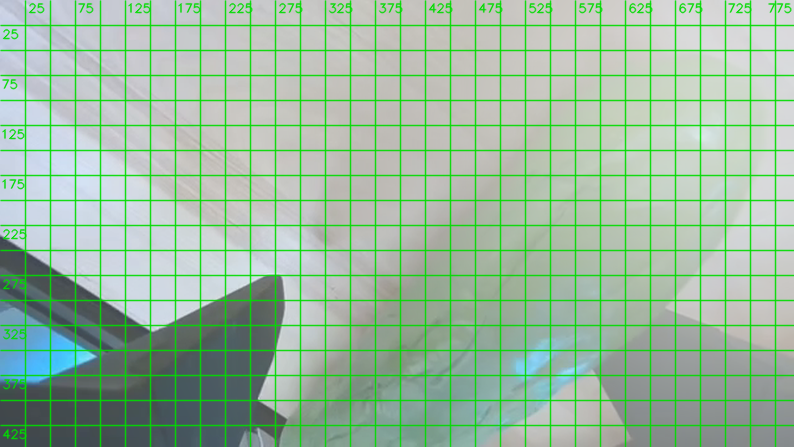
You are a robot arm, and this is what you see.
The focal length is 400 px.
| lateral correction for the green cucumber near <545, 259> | 16 mm right |
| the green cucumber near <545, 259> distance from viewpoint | 70 mm |
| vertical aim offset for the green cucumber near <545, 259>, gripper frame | 25 mm up |
